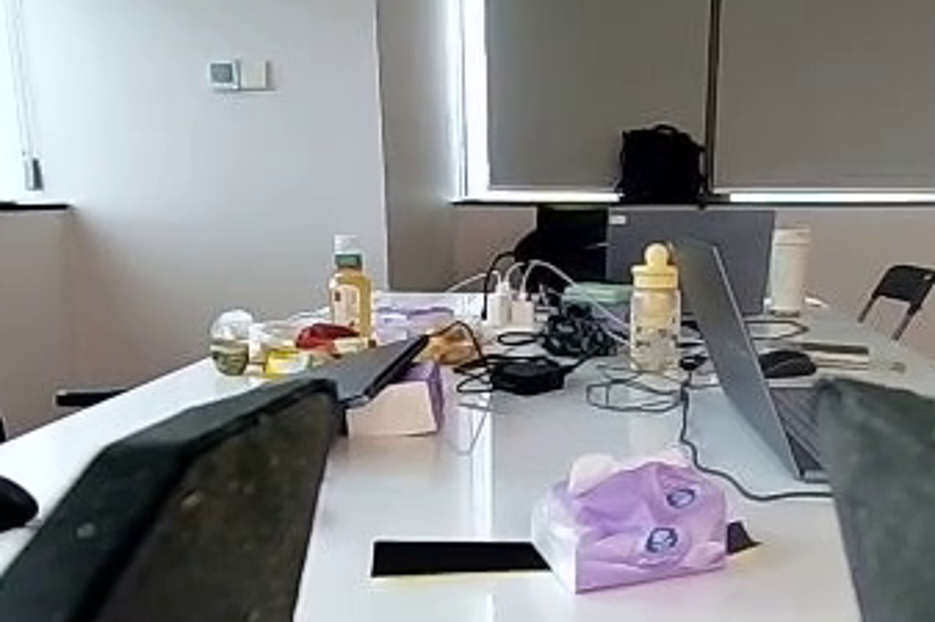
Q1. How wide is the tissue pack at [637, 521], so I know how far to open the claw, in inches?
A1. 3.3

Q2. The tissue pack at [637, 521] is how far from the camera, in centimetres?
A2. 57.1

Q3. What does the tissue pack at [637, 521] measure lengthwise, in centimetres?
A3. 14.4

